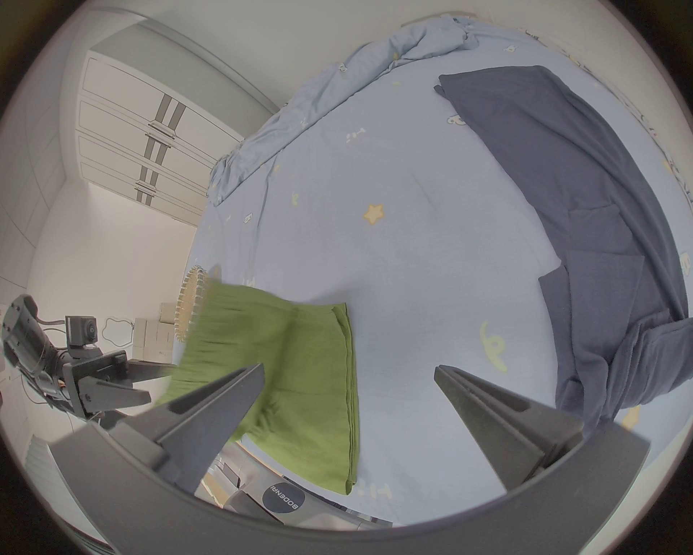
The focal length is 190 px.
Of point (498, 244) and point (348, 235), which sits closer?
point (498, 244)

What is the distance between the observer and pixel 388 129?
310mm

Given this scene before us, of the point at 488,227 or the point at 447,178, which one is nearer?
the point at 488,227

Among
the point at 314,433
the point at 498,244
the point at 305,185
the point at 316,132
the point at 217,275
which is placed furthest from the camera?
the point at 217,275

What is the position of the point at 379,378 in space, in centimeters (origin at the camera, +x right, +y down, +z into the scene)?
(4.0, 12.0, 20.6)

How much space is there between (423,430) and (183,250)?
4.165m

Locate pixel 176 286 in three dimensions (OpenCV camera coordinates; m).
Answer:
(-3.082, 0.146, 2.672)

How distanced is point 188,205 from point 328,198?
2.148 metres

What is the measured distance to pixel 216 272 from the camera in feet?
1.923

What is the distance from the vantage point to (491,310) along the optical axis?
160mm

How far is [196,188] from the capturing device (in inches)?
53.81

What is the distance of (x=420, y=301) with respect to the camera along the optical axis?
0.205 meters

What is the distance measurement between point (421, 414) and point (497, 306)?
14.1 cm

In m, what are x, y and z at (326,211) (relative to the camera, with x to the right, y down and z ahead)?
(-0.035, -0.124, 0.335)

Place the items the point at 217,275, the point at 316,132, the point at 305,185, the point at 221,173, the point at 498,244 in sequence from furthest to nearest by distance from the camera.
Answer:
the point at 221,173 → the point at 217,275 → the point at 316,132 → the point at 305,185 → the point at 498,244

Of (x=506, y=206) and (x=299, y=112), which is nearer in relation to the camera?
(x=506, y=206)

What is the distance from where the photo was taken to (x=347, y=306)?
258 millimetres

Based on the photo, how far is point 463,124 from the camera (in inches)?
8.74

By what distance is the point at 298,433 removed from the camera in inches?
8.30

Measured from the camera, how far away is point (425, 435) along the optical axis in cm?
15.7

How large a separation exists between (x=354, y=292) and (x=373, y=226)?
0.330ft

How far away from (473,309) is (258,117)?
69.78 inches

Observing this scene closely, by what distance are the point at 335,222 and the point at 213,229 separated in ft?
2.640
